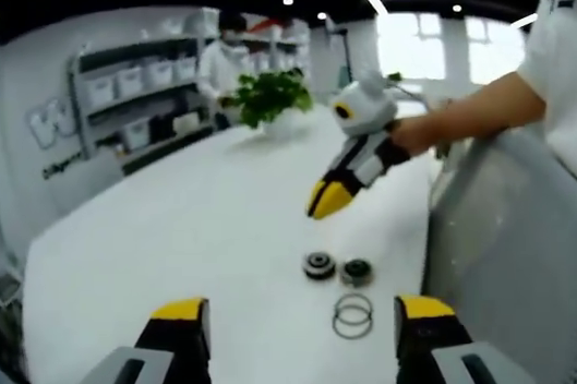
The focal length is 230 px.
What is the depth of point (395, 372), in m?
0.16
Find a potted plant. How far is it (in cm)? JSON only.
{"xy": [265, 97], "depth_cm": 85.2}
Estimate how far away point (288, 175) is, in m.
0.61
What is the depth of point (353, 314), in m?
0.23
